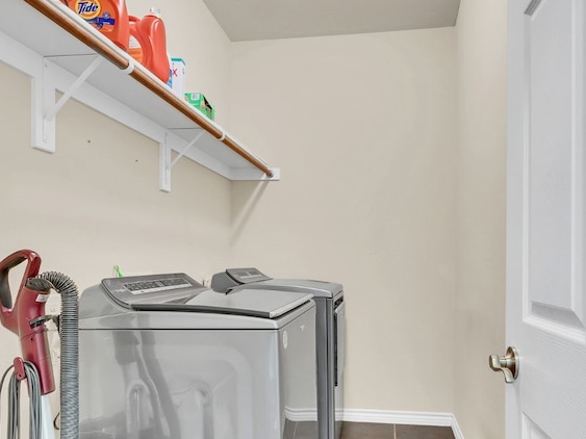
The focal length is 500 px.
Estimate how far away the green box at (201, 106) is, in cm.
228.1
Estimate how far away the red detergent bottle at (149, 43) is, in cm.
183.2
